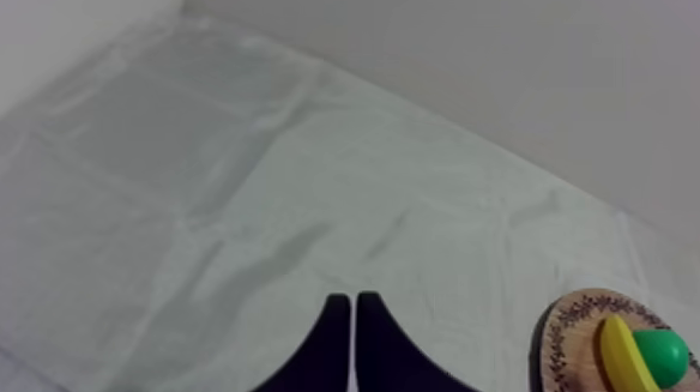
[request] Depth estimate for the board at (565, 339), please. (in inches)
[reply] It's roughly 16 in from the lens.
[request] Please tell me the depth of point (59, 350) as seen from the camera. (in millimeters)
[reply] I'd say 245 mm.
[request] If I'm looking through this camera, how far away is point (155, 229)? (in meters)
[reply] 0.35 m or so.
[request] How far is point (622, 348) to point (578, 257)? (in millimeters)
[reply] I get 184 mm.
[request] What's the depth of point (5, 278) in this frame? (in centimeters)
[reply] Around 26 cm.
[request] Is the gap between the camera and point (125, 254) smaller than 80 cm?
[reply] yes
